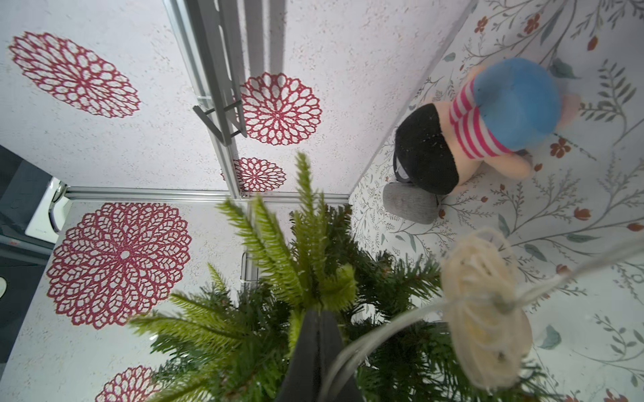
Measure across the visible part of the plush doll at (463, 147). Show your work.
Physical size ≈ 31.3 cm
Opposite edges: (384, 206), (554, 82)
Apparent size = √((554 − 384)² + (206 − 82)²) = 210 px
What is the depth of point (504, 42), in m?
0.273
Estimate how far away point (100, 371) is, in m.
0.596
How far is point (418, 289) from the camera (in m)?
0.193
